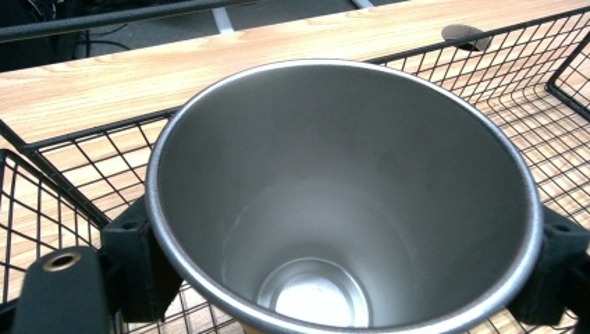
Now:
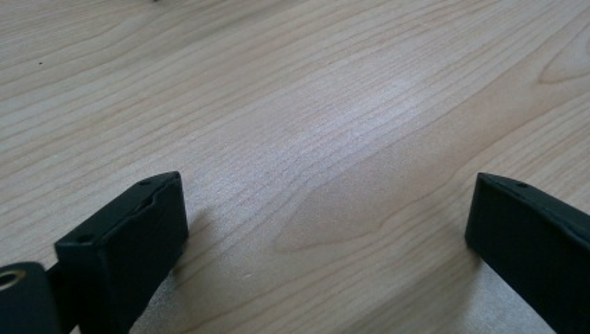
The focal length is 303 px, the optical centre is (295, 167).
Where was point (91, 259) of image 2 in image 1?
on the gripper
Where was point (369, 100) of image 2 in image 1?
out of view
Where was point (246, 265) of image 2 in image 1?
out of view
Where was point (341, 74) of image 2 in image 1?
out of view
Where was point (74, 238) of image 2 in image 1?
on the gripper
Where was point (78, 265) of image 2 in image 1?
on the gripper
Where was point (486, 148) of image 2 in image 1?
out of view
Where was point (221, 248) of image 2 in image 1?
out of view
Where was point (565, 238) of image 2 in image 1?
on the gripper
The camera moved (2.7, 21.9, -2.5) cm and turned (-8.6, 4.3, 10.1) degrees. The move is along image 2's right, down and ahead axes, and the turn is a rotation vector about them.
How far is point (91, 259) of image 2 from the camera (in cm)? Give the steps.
In image 1: it moves with the camera, so can't triangulate
Depth by eye ≈ 5.5 cm
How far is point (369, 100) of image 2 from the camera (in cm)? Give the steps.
In image 1: out of view, so can't triangulate
Depth by eye ≈ 12.2 cm
